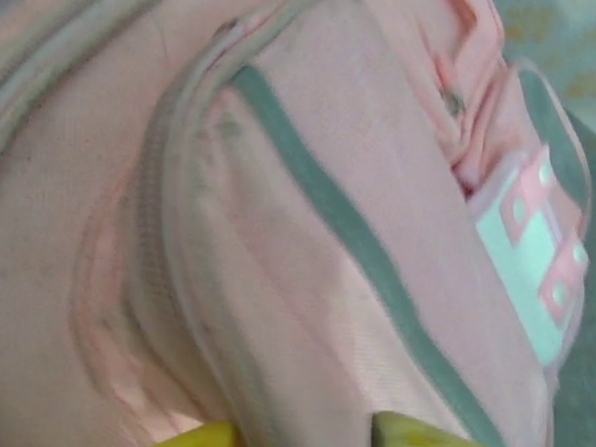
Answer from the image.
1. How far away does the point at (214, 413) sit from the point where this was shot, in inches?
roughly 3.5in
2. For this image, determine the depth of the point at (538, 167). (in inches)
roughly 11.0in
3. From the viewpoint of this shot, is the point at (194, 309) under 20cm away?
yes
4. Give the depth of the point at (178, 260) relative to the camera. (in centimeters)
roughly 8.8cm
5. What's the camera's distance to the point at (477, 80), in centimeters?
roughly 26.7cm
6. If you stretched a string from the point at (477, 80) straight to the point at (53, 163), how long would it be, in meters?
roughly 0.216m
